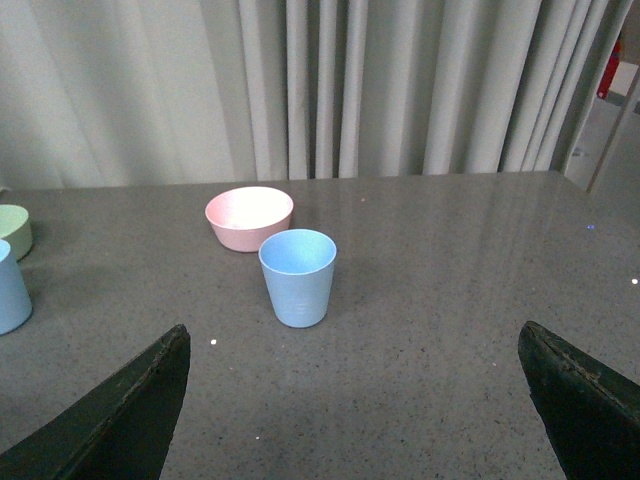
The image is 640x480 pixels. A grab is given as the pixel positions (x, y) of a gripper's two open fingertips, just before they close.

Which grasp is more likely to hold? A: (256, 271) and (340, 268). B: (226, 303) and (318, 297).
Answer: A

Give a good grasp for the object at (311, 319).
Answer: [[255, 274], [342, 270]]

